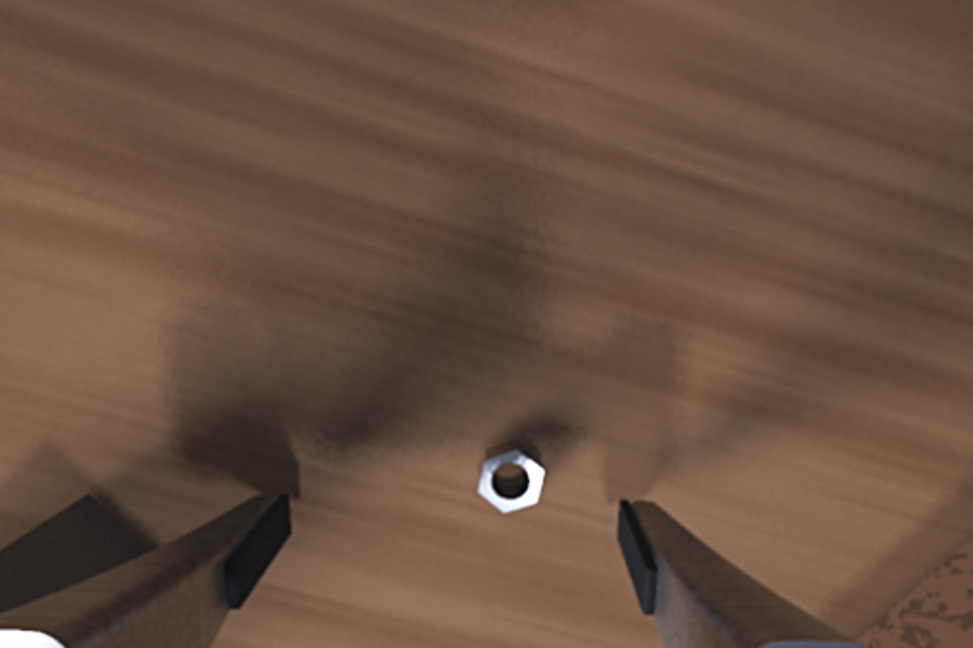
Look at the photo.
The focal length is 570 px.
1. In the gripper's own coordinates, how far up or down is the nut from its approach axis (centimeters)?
Up: 0.2 cm.
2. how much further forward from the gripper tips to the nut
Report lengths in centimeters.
0.6 cm.
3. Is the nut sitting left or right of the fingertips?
Right.
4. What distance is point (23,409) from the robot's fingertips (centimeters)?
9.9 cm.
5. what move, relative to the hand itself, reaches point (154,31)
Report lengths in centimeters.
Left: 5.8 cm, up: 9.9 cm and forward: 1.0 cm.
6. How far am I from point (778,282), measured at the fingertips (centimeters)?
8.6 cm.
